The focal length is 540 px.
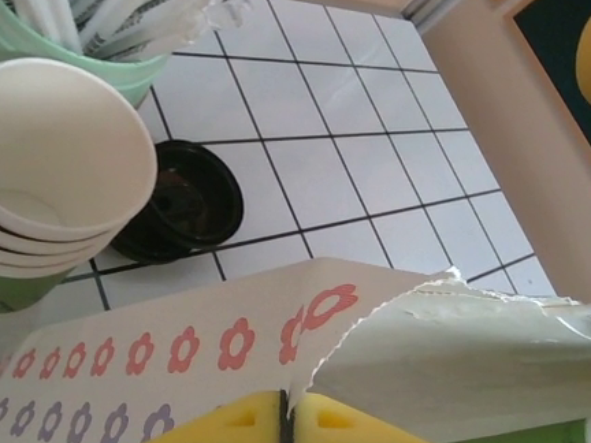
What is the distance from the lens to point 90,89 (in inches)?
10.10

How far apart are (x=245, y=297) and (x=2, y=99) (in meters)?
0.169

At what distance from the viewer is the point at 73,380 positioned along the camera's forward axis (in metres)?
0.198

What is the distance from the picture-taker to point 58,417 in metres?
0.191

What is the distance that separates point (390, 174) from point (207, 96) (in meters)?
0.238

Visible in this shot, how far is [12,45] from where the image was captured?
255mm

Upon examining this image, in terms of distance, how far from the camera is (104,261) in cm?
38.2

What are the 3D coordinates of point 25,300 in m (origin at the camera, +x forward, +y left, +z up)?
(0.311, 0.159, -0.046)

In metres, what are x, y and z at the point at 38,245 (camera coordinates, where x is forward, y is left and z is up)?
(0.217, 0.105, -0.010)

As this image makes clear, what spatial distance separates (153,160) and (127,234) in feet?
0.461

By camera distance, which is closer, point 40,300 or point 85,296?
point 40,300

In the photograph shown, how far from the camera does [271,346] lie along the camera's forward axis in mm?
125

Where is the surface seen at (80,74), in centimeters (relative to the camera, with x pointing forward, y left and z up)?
(24.6, 10.0, 6.8)

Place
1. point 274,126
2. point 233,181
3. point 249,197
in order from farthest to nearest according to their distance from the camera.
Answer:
1. point 274,126
2. point 249,197
3. point 233,181

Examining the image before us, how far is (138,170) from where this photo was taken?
0.259m

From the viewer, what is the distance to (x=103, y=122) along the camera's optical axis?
26.6 centimetres

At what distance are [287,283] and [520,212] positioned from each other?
76.1cm

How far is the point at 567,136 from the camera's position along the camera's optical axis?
2.504 feet

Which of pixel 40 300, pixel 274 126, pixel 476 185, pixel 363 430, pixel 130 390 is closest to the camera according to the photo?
pixel 363 430

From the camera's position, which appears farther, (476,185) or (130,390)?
(476,185)

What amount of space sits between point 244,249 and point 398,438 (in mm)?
392

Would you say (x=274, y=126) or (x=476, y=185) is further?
(x=476, y=185)

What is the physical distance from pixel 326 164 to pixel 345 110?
0.325 feet
